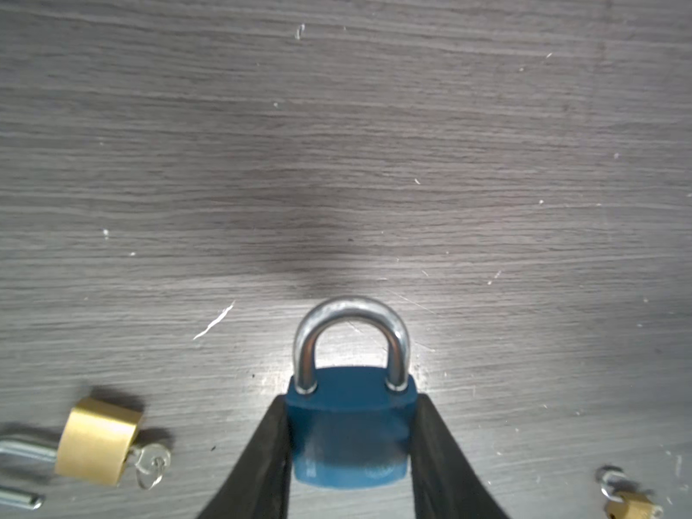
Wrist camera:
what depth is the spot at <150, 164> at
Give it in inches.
4.7in
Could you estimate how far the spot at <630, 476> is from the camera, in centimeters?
19.7cm
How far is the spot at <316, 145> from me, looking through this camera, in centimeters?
12.6cm
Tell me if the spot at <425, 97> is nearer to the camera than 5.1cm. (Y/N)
N
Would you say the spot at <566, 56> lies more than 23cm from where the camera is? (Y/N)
N
